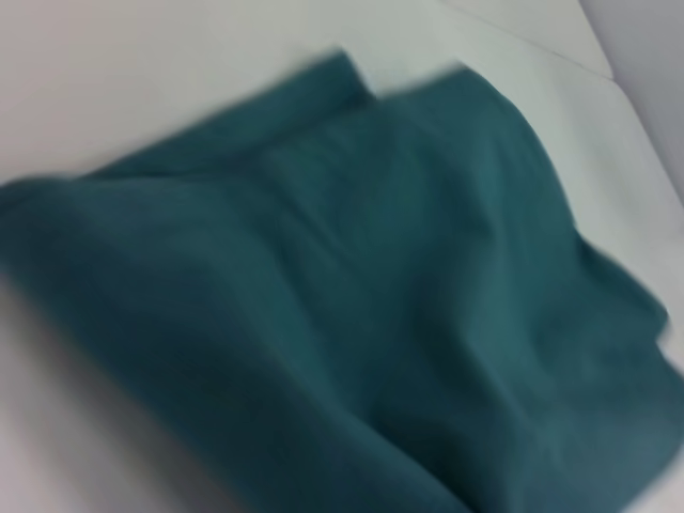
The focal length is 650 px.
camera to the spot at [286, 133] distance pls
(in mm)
296
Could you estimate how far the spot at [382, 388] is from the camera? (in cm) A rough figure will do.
26
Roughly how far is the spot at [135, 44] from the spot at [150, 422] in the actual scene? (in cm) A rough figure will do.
15
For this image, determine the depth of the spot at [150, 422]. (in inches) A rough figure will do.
8
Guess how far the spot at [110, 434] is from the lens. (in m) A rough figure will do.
0.18
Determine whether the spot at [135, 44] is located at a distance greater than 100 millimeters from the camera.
Yep.
